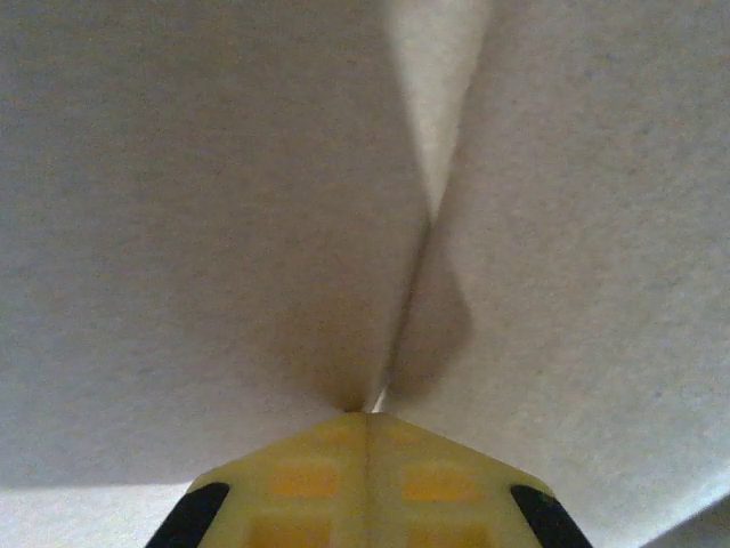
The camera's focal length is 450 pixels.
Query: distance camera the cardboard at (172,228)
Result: 7.0 centimetres.
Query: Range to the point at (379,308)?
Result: 8.1 centimetres.
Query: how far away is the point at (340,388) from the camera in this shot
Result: 8.9 centimetres.
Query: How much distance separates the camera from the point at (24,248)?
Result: 6.9 centimetres.
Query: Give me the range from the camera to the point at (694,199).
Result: 6.6 centimetres.
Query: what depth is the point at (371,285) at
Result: 7.8 centimetres.
